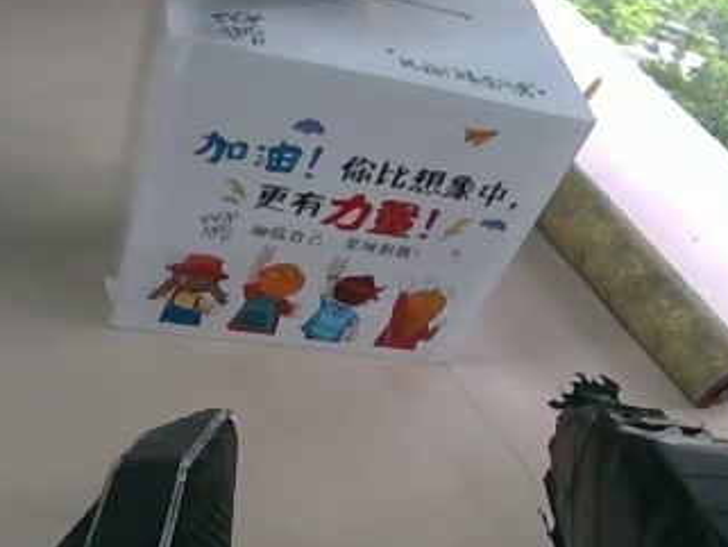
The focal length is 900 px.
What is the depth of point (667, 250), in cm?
54.7
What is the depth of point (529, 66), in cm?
36.8
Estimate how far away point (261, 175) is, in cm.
35.9
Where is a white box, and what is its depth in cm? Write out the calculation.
Position in the image: (352, 157)
Edge pixels: (141, 121), (564, 170)
Size in pixels = √((564 - 141)² + (170 - 121)²) = 426 px
Physical size ≈ 17.3 cm
Distance from the camera = focal length · physical size / size in pixels = 900 · 17.3 / 426 = 36.5 cm
